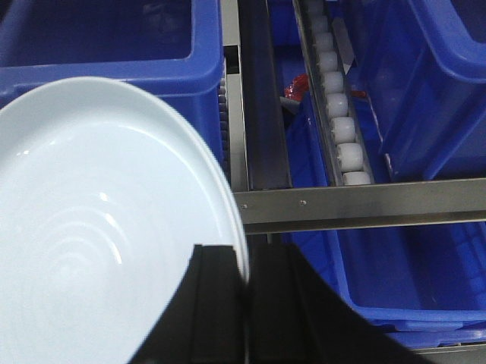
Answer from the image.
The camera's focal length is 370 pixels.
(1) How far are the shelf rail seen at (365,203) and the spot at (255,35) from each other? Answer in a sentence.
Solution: My estimate is 240 mm.
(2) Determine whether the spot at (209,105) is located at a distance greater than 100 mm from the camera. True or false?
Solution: true
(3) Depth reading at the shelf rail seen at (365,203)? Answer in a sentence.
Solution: The depth is 375 mm.
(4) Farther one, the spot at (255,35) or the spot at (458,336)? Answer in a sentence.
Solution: The farther one is the spot at (458,336).
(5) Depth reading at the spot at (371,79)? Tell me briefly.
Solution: Close to 402 mm.
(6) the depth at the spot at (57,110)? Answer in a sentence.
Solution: Its depth is about 166 mm.
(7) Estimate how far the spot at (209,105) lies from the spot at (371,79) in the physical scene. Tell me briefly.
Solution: Roughly 227 mm in a straight line.
